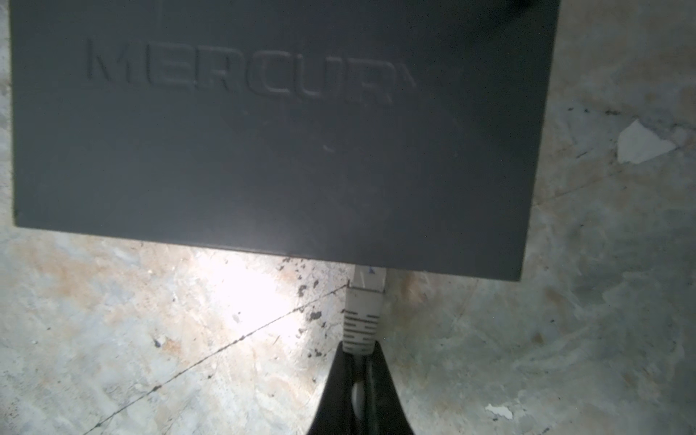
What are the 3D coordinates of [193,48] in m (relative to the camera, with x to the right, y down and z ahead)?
(-0.047, -0.045, 0.071)

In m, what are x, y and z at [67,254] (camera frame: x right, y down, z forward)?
(-0.123, 0.016, 0.104)

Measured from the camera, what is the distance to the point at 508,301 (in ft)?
0.324

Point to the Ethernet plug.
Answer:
[364, 297]

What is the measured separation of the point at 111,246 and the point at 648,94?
219mm

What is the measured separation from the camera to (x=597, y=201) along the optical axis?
0.310ft

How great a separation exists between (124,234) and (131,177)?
17 millimetres

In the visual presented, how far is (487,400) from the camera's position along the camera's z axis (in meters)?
0.102

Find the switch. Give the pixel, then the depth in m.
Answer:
(264, 150), 0.074 m

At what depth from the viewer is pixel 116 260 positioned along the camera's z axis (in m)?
0.103

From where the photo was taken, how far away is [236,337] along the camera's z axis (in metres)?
0.104

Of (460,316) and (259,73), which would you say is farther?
(460,316)

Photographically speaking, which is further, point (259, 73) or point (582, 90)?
point (582, 90)

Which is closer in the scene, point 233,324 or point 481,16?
point 481,16

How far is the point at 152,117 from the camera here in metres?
0.073

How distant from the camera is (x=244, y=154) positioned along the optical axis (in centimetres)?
7.4

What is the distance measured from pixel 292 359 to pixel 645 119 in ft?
0.535

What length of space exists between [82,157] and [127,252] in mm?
44

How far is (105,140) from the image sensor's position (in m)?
0.074
